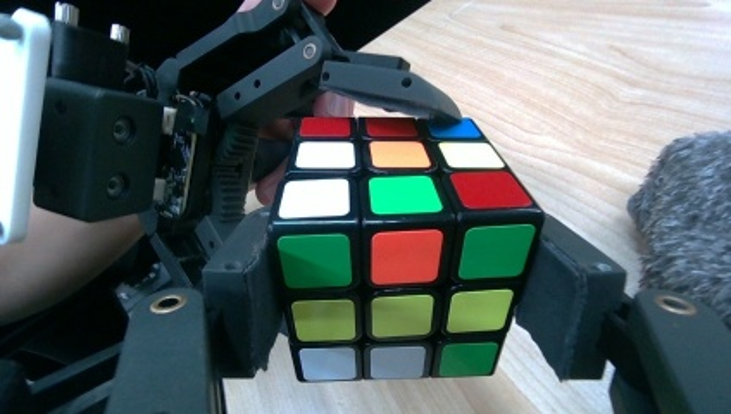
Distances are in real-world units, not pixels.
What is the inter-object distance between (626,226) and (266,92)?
0.178m

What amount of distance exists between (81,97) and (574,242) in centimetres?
13.0

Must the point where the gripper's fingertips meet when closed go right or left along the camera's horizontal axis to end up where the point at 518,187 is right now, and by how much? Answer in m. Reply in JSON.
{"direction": "right", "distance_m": 0.023}

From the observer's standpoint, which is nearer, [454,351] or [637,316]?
[637,316]

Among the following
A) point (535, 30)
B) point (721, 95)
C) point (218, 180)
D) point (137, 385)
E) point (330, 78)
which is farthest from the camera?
point (535, 30)

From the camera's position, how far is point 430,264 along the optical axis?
7.6cm

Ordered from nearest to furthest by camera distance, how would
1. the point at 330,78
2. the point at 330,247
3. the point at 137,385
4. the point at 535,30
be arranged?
the point at 137,385
the point at 330,247
the point at 330,78
the point at 535,30

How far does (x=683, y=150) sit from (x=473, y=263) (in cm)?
13.2

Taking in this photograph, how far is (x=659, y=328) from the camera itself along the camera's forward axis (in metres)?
0.055

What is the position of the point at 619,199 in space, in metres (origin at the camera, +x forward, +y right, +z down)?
(0.194, 0.133, -0.004)

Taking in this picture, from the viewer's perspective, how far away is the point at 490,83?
0.313 metres

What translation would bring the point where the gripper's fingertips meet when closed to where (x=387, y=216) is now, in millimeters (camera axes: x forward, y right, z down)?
(-41, -5, -5)

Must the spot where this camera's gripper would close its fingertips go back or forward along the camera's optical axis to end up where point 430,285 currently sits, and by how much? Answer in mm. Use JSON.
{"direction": "back", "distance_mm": 33}

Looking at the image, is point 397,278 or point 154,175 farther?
point 154,175

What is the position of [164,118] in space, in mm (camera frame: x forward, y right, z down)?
(134, -72, -32)

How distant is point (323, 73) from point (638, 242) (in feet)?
0.540

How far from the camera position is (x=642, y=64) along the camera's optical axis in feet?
0.822

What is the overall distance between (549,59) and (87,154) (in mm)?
315

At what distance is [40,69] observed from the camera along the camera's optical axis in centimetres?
9.1

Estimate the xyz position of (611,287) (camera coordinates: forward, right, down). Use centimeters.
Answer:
(6.5, 4.3, 1.4)

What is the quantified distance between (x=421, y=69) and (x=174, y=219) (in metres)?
0.308

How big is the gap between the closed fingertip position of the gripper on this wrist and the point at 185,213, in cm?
8.1

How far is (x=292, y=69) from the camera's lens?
0.123 meters

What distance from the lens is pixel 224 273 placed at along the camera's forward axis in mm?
63

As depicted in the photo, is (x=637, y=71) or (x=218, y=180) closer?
(x=218, y=180)

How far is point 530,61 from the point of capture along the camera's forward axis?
12.17 inches

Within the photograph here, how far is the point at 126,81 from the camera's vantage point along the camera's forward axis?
0.436ft
